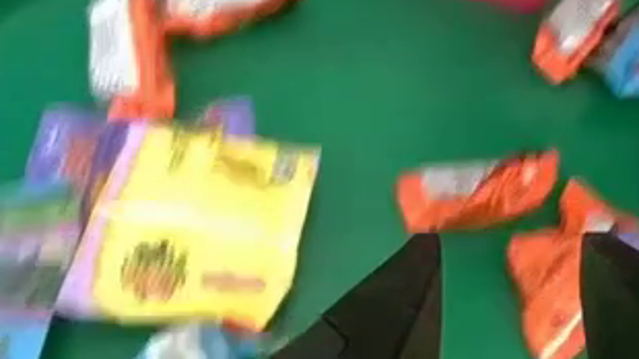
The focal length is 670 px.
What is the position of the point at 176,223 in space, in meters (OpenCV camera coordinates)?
(-0.053, 0.017, 0.268)

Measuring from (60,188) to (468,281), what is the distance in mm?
169

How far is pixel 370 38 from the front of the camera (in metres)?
0.34

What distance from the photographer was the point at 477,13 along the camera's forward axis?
0.35 m

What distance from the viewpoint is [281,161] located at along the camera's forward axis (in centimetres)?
28.7

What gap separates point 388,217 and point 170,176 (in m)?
0.09

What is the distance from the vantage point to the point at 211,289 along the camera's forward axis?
0.848ft

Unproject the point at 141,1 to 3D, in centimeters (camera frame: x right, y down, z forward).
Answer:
(-8.0, -8.2, 31.7)

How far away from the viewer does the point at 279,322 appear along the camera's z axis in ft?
0.88

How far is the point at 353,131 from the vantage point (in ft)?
1.03

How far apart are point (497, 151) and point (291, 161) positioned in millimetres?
99

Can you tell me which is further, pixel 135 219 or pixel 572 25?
pixel 572 25

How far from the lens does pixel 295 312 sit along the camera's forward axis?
0.893 feet

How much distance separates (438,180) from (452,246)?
1.15 inches

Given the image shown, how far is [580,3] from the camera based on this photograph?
1.083 feet

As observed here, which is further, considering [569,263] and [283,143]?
[283,143]

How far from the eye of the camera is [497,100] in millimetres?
325

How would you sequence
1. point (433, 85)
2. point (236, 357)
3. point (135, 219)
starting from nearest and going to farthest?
point (236, 357), point (135, 219), point (433, 85)

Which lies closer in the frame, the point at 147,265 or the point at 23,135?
the point at 147,265

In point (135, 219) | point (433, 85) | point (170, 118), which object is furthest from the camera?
point (433, 85)

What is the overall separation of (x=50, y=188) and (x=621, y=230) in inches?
9.24

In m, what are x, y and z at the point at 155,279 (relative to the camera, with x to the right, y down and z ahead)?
(-0.059, 0.036, 0.259)
